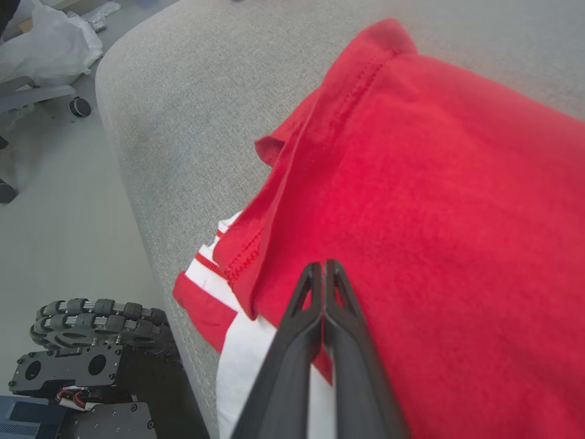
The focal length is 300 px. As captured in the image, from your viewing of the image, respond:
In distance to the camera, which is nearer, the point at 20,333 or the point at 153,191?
the point at 153,191

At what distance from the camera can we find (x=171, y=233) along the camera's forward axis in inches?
8.08

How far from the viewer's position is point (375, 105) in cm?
13.1

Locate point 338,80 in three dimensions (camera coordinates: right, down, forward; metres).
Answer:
(0.020, -0.060, 0.134)

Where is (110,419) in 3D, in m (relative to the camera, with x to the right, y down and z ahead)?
(-0.216, 0.236, 0.350)

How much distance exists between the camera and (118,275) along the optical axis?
0.659 m

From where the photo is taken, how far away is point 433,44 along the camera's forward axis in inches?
7.71

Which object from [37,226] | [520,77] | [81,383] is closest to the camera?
[520,77]

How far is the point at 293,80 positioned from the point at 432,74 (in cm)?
11.9

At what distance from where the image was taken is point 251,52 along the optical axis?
0.879 ft

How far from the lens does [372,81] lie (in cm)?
13.4

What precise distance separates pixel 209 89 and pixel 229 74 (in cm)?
2.0

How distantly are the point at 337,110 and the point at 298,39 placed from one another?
0.512 ft

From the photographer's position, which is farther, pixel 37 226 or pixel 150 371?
pixel 37 226

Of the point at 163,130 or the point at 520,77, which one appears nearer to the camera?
the point at 520,77

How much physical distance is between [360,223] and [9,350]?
0.844 metres

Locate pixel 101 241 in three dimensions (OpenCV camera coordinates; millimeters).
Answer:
(-446, 52, 736)

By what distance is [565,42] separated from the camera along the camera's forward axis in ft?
0.538

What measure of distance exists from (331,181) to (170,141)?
0.563 feet

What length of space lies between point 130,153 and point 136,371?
27.2 centimetres

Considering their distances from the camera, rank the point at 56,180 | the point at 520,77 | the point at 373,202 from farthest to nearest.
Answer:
the point at 56,180
the point at 520,77
the point at 373,202

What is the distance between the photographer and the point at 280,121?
204 mm

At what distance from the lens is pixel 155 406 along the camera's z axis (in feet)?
1.184
